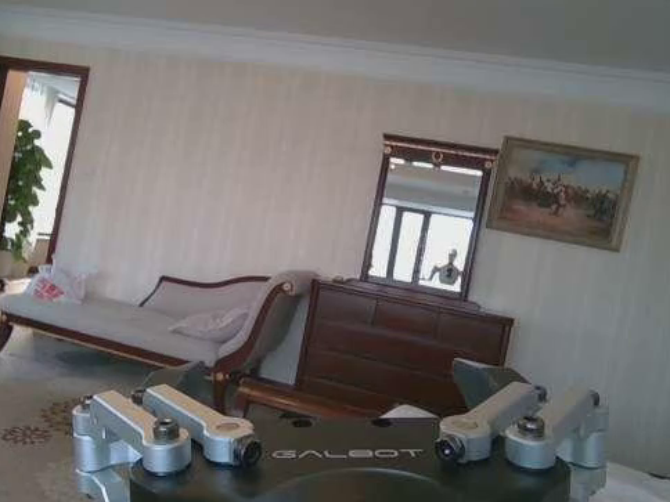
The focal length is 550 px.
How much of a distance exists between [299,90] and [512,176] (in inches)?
58.68

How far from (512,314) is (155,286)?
2369 millimetres

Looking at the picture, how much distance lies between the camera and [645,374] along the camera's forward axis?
3313 mm

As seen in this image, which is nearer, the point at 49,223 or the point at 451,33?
the point at 451,33

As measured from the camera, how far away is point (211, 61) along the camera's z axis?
374.6 cm

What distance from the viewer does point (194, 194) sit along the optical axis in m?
3.742

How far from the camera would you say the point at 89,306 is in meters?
3.308

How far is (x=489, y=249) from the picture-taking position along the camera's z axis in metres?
3.476

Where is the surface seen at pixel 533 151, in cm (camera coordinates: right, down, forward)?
(122.5, -61.9, 345.0)

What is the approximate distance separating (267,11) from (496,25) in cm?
132.5

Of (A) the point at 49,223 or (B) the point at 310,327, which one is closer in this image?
(B) the point at 310,327

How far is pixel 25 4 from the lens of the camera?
3.759 metres

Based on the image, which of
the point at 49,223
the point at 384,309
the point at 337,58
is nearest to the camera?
the point at 384,309

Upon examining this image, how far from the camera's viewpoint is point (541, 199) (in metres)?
3.437

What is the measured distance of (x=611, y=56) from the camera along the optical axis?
10.419ft

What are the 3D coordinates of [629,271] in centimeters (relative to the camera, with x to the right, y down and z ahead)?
(174.5, 12.2, 335.0)

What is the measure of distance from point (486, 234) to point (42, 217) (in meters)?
4.007

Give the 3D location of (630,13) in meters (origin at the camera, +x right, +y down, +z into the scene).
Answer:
(1.406, -1.137, 2.669)

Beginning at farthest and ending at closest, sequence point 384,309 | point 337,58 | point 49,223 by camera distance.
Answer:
point 49,223 → point 337,58 → point 384,309

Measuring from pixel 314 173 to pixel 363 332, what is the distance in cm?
114.2

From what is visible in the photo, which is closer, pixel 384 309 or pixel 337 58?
pixel 384 309

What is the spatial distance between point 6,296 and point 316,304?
6.164ft

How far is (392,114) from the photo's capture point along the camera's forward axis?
358.0 centimetres
